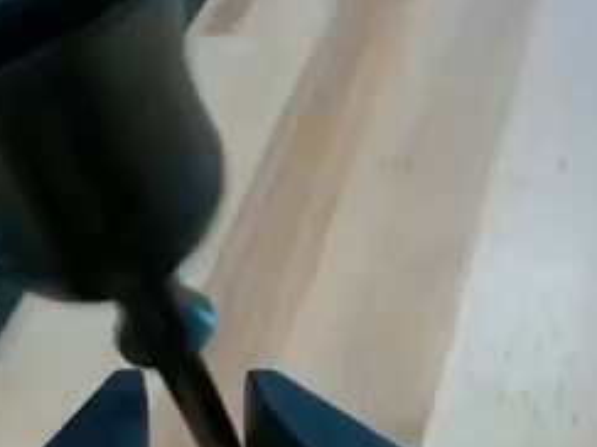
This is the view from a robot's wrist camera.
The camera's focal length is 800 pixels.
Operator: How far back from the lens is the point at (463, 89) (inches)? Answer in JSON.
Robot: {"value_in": 11.8}
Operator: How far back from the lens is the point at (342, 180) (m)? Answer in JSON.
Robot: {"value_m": 0.278}
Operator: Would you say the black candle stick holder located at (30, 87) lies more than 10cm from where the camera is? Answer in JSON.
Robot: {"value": false}
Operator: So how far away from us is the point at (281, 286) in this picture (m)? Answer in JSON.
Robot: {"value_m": 0.250}
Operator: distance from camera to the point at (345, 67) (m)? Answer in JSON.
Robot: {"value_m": 0.320}
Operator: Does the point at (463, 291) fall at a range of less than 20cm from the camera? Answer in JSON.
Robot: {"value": false}
